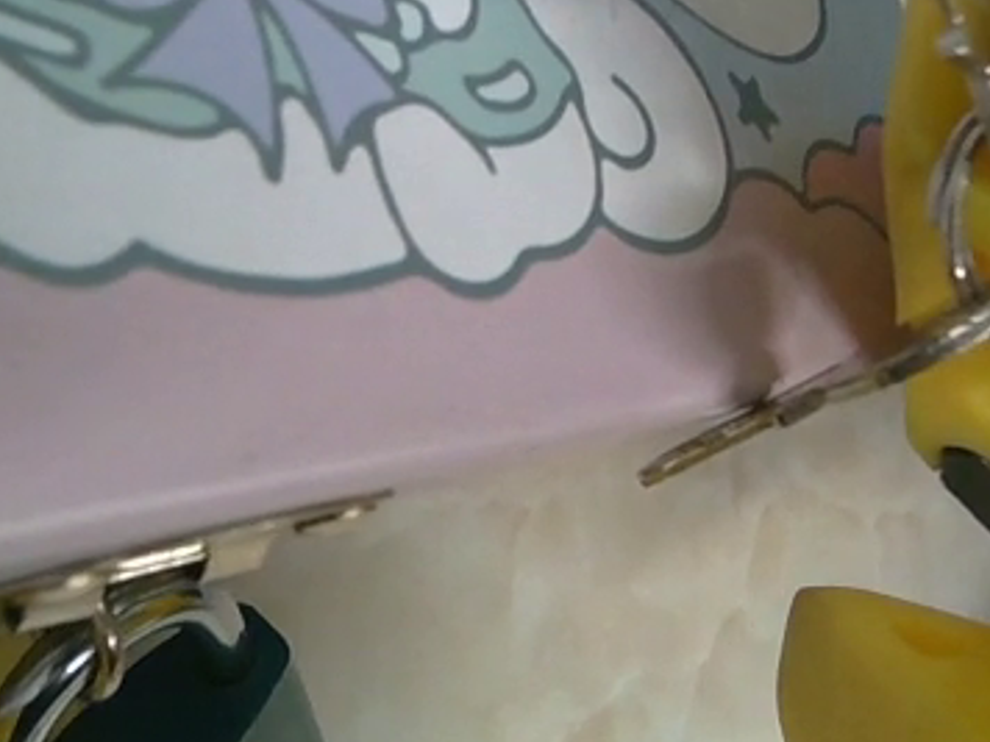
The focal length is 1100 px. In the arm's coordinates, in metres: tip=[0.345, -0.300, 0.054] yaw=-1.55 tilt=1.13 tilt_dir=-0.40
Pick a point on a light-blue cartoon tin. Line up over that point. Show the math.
Light-blue cartoon tin: at (109, 396)
Going straight down, the gripper lands at: (325, 656)
Offset right in the picture ≈ -0.047 m
Offset up in the picture ≈ 0.000 m
Picture right, in the arm's axes = (cos(yaw), sin(yaw)) = (cos(-1.55), sin(-1.55)) = (0.021, -1.000)
Picture up, in the arm's axes = (-sin(yaw), cos(yaw)) = (1.000, 0.021)
Move = offset right * picture right + offset up * picture up = -0.047 * (0.021, -1.000) + 0.000 * (1.000, 0.021) = (-0.001, 0.047) m
Goal = tip + move = (0.345, -0.300) + (-0.001, 0.047) = (0.344, -0.253) m
Length of the move = sqrt((-0.001)^2 + 0.047^2) = 0.047 m
Lined up already (within 0.02 m)? 0.047 >= 0.02, so no
